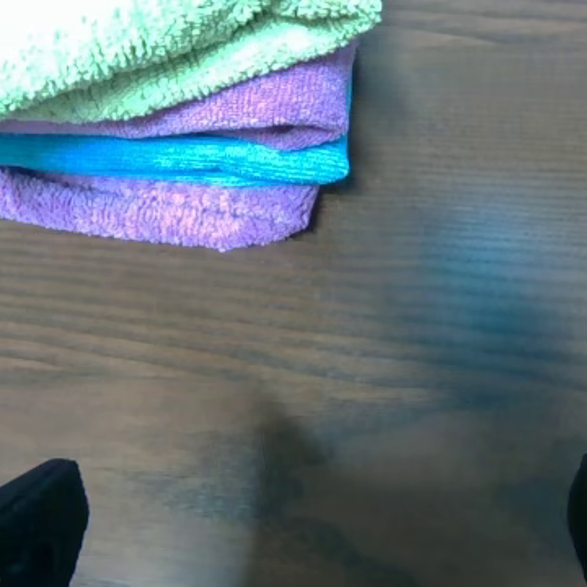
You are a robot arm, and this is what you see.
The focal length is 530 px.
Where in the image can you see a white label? Not in view.
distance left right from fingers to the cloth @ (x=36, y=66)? 7.3 cm to the left.
